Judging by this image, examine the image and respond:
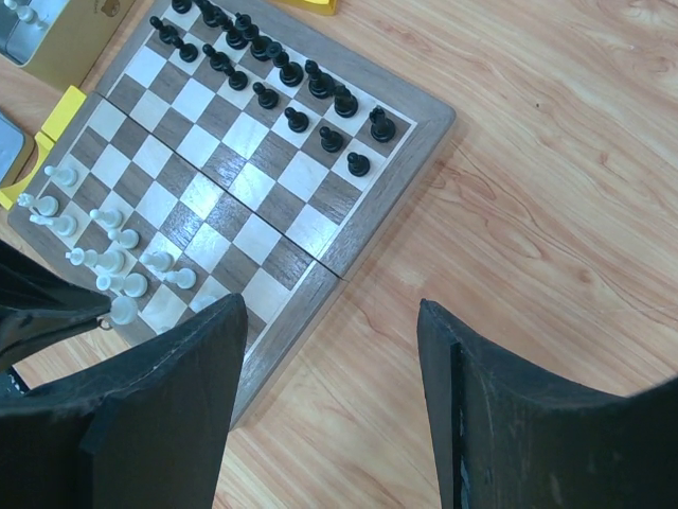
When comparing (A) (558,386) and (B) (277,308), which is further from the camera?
(B) (277,308)

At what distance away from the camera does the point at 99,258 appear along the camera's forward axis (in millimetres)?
370

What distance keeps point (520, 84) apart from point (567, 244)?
0.404ft

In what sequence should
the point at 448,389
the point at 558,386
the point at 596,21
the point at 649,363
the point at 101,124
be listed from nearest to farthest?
the point at 558,386, the point at 448,389, the point at 649,363, the point at 596,21, the point at 101,124

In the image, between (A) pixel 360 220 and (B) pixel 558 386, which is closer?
(B) pixel 558 386

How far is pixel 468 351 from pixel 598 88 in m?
0.30

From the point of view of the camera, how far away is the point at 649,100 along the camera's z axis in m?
0.31

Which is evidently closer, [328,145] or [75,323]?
[75,323]

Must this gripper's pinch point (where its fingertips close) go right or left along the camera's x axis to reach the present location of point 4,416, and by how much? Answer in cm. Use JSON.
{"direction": "left", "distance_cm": 3.1}

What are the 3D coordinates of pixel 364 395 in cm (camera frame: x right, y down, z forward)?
(1.9, 10.2, 33.1)

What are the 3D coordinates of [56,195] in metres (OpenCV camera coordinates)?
(-0.248, -0.052, 0.403)

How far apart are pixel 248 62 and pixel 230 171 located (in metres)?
0.09

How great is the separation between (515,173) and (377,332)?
0.15m

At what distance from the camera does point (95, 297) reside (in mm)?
287

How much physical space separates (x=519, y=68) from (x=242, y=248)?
0.25m

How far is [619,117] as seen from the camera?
0.31 meters

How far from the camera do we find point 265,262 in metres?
0.34

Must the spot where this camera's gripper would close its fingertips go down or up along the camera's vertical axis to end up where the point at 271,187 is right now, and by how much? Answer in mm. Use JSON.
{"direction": "up", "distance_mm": 68}

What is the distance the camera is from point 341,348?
13.42 inches

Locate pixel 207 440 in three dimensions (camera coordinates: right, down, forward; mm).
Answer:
(-32, 45, 110)

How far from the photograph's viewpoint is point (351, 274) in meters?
0.33

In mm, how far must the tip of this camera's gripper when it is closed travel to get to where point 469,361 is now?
67

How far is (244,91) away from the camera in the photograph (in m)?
0.36

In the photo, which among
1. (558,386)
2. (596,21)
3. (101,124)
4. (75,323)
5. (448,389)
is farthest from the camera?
(101,124)

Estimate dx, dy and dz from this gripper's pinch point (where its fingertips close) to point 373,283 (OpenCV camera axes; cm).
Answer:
(2.9, 0.5, 19.2)

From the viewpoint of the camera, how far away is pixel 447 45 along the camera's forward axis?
35.1cm

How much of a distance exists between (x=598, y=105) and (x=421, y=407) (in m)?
0.25
